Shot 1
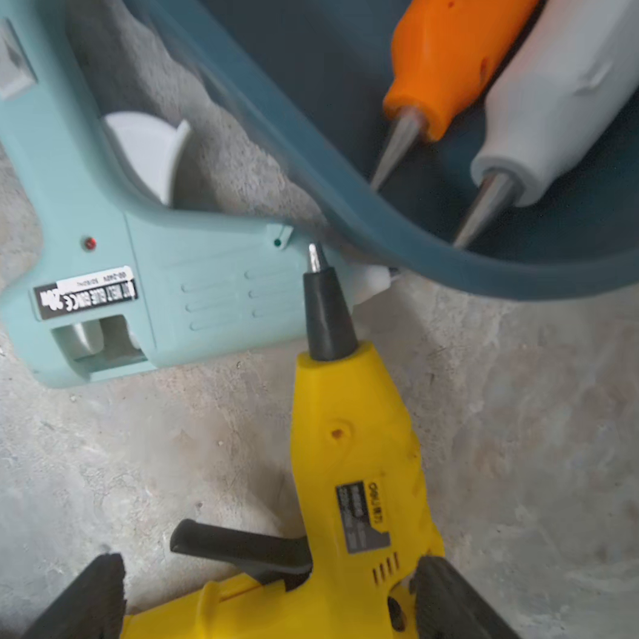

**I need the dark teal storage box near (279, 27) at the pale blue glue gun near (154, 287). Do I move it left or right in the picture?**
Left

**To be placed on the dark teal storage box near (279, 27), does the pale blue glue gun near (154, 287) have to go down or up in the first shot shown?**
Up

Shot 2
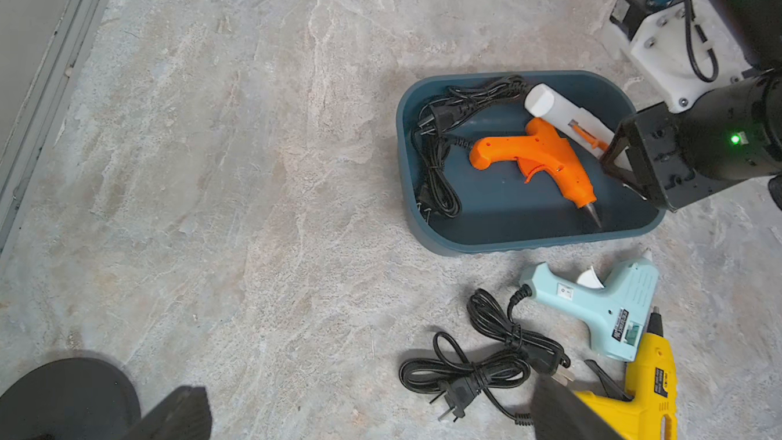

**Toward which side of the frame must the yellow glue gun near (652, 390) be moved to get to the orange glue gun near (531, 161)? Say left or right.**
Left

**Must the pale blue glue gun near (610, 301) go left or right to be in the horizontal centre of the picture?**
Left

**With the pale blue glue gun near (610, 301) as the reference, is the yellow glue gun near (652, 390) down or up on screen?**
Down

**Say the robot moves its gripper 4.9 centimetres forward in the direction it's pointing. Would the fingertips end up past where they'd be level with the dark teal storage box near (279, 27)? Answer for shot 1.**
No

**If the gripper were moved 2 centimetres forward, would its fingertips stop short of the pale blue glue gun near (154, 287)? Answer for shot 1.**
Yes

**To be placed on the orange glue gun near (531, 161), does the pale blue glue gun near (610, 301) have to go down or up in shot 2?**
Up

